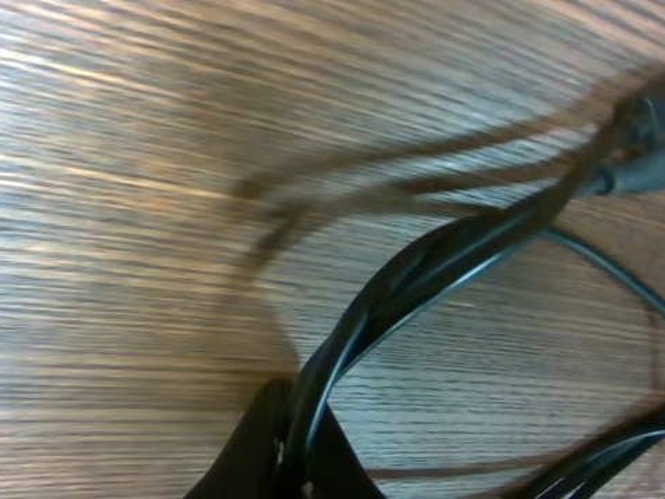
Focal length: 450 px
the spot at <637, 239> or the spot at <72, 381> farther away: The spot at <637, 239>.
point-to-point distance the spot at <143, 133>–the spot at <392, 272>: 5 centimetres.
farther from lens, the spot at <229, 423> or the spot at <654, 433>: The spot at <654, 433>.
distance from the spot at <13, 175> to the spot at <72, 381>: 4 centimetres.
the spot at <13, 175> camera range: 7 centimetres.
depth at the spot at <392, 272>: 9 centimetres.
